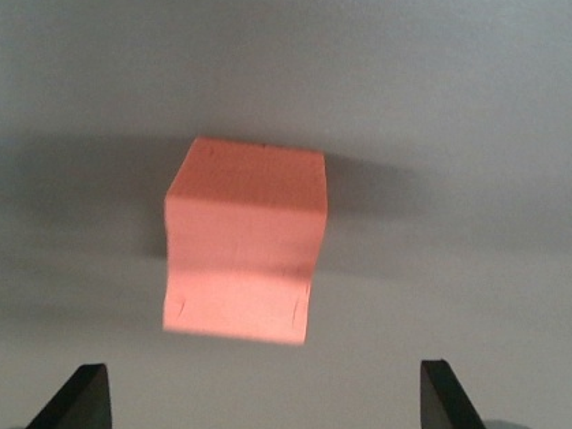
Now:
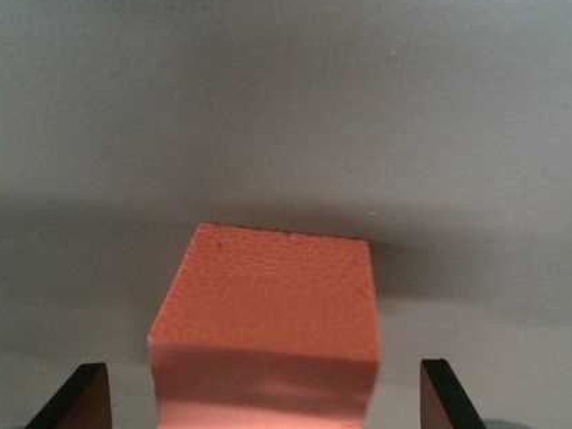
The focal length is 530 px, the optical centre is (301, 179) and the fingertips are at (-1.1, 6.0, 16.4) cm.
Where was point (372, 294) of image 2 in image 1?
[324, 182]
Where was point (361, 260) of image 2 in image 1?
[317, 163]
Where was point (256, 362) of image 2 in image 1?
[240, 219]
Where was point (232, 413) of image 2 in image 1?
[221, 261]
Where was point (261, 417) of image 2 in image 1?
[242, 264]
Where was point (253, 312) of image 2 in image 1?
[238, 188]
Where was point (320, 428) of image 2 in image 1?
[284, 274]
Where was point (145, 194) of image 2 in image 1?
[154, 116]
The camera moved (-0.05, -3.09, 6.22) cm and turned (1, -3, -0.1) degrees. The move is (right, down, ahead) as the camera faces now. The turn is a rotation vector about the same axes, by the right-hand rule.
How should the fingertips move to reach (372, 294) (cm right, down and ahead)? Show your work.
Match in image 1: (324, 182)
Lens distortion: small
With the camera's turn undone = (324, 182) rotated by (-1, 3, 0.1) degrees = (352, 191)
Shift in y = 191 - 294 = -103 px
Pixels from centre = 191 - 179 = 12 px
Depth = (focal length * move down - pixels from centre * move ahead) / shift = (530 * (-3.09) - 12 * 6.22) / (-103) = (-1637.7 - 74.64) / (-103) = -1712.34 / (-103) = 16.6 cm
Right of the camera = (x - centre x) * depth / focal length = (372 - 301) * 16.6 / 530 = 2.2 cm
Down from the camera = (y - centre y) * depth / focal length = (294 - 179) * 16.6 / 530 = 3.6 cm
From the fingertips = (right, down, depth) - fingertips = (2.2, 3.6, 16.6) - (-1.1, 6.0, 16.4) = (3.3, -2.4, 0.2) cm
Would closing now pinch that exact spot? no
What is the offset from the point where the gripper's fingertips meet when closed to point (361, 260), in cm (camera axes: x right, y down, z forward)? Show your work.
Match in image 1: (317, 163)
Lens distortion: small
With the camera's turn undone = (317, 163) rotated by (-1, 3, 0.1) degrees = (345, 172)
Shift in y = 172 - 260 = -88 px
Pixels from centre = 172 - 179 = -7 px
Depth = (focal length * move down - pixels from centre * move ahead) / shift = (530 * (-3.09) - (-7) * 6.22) / (-88) = (-1637.7 - (-43.54)) / (-88) = -1594.16 / (-88) = 18.1 cm
Right of the camera = (x - centre x) * depth / focal length = (361 - 301) * 18.1 / 530 = 2.0 cm
Down from the camera = (y - centre y) * depth / focal length = (260 - 179) * 18.1 / 530 = 2.8 cm
From the fingertips = (right, down, depth) - fingertips = (2.0, 2.8, 18.1) - (-1.1, 6.0, 16.4) = (3.1, -3.2, 1.7) cm
Would closing now pinch that exact spot? no
